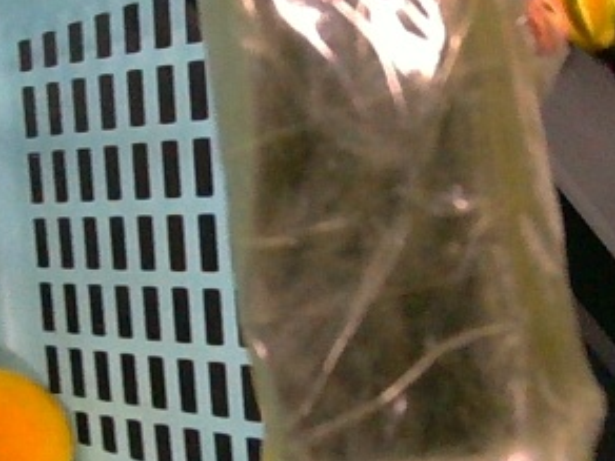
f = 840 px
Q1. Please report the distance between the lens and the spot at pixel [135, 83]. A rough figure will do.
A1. about 0.30 metres

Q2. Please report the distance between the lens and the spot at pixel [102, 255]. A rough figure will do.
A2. about 0.32 metres

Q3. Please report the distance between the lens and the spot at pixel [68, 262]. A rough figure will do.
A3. about 0.33 metres

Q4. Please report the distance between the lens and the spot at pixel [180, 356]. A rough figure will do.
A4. about 0.30 metres

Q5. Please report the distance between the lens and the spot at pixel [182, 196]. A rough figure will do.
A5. about 0.29 metres

